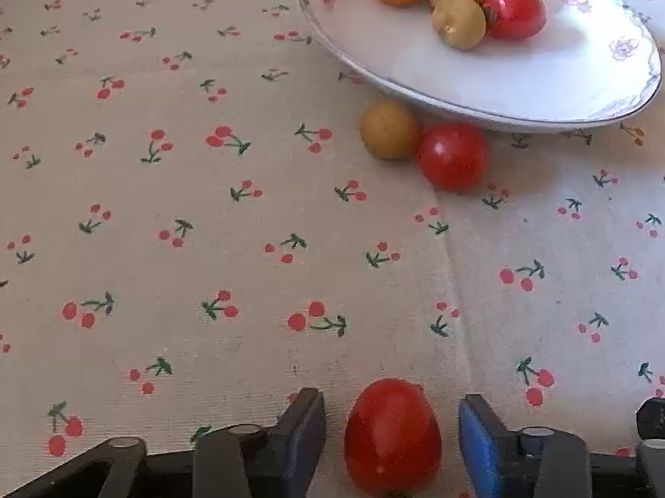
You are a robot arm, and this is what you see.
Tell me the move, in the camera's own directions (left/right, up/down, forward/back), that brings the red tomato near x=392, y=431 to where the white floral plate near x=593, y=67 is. 11cm right, then 15cm up, then 13cm forward
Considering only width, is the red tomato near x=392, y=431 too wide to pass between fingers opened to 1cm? yes
